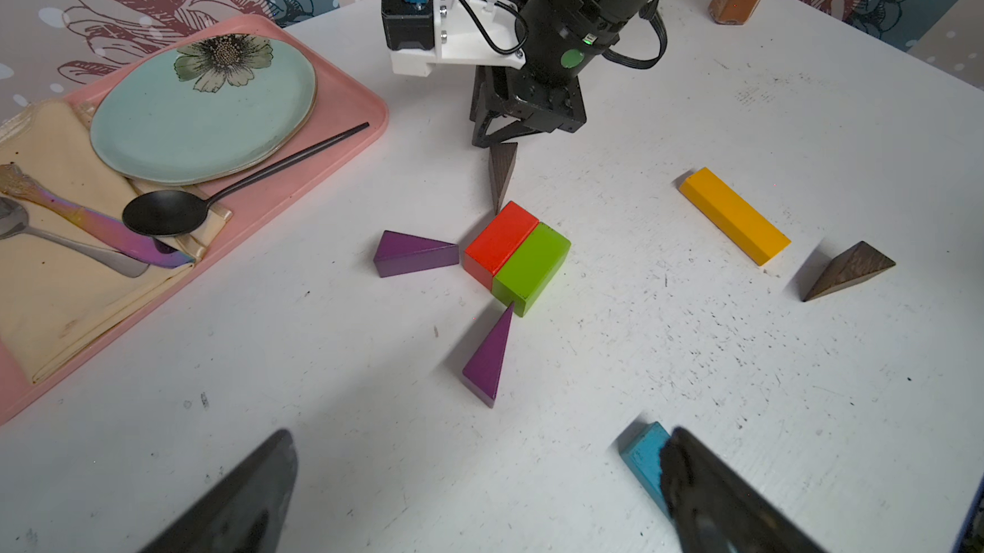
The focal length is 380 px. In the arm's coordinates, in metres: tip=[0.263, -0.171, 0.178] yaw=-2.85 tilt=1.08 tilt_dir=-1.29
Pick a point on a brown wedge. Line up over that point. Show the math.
Brown wedge: pixel (504, 171)
Going straight down, the gripper lands at: (471, 483)
Offset right in the picture ≈ 0.026 m
Offset up in the picture ≈ 0.212 m
Picture right, in the arm's axes = (cos(yaw), sin(yaw)) = (cos(-2.85), sin(-2.85)) = (-0.958, -0.287)
Picture up, in the arm's axes = (-sin(yaw), cos(yaw)) = (0.287, -0.958)
Move = offset right × picture right + offset up × picture up = 0.026 × (-0.958, -0.287) + 0.212 × (0.287, -0.958) = (0.036, -0.211) m
Goal = tip + move = (0.263, -0.171) + (0.036, -0.211) = (0.299, -0.382) m
Distance to move = √(0.036² + (-0.211)²) = 0.214 m
Lined up already (within 0.02 m)? 0.214 ≥ 0.02, so no
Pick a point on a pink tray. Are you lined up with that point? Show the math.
Pink tray: pixel (375, 101)
Going straight down, the gripper lands at: (471, 483)
Offset right in the picture ≈ -0.103 m
Offset up in the picture ≈ 0.315 m
Picture right, in the arm's axes = (cos(yaw), sin(yaw)) = (cos(-2.85), sin(-2.85)) = (-0.958, -0.287)
Picture up, in the arm's axes = (-sin(yaw), cos(yaw)) = (0.287, -0.958)
Move = offset right × picture right + offset up × picture up = -0.103 × (-0.958, -0.287) + 0.315 × (0.287, -0.958) = (0.189, -0.272) m
Goal = tip + move = (0.263, -0.171) + (0.189, -0.272) = (0.452, -0.443) m
Distance to move = √(0.189² + (-0.272)²) = 0.331 m
Lined up (within 0.02 m)? 0.331 ≥ 0.02, so no
